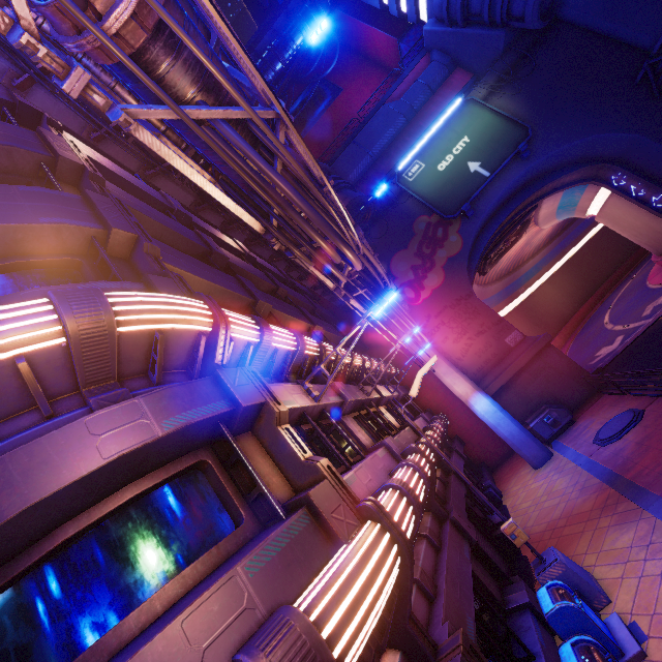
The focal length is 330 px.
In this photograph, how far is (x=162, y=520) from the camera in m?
4.04

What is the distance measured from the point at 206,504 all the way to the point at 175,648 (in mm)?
1619

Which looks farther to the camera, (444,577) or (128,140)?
(128,140)

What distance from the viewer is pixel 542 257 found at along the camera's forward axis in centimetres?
5256

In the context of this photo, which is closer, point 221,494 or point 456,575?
point 221,494

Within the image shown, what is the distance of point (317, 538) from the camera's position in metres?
4.04

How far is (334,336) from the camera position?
19.2m

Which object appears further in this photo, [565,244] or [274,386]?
[565,244]

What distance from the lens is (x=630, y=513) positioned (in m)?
8.62

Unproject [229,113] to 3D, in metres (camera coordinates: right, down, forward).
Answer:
(-1.67, -3.56, 5.41)

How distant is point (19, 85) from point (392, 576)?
10.8m

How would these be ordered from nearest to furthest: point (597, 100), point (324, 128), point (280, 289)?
point (280, 289)
point (597, 100)
point (324, 128)

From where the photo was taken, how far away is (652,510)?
8094mm

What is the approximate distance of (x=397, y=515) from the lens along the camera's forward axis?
198 inches

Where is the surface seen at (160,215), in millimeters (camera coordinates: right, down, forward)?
(-5827, -3950, 11336)

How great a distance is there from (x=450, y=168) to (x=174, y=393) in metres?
24.5

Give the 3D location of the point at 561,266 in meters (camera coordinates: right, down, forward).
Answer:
(37.72, -10.60, 54.25)

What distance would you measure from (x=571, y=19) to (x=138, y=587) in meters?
35.0

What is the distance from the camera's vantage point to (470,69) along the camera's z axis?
26.2 metres

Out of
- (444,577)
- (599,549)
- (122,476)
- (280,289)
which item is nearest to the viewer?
(122,476)

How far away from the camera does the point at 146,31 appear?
4301mm

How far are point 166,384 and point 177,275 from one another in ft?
8.15

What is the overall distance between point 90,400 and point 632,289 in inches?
1976
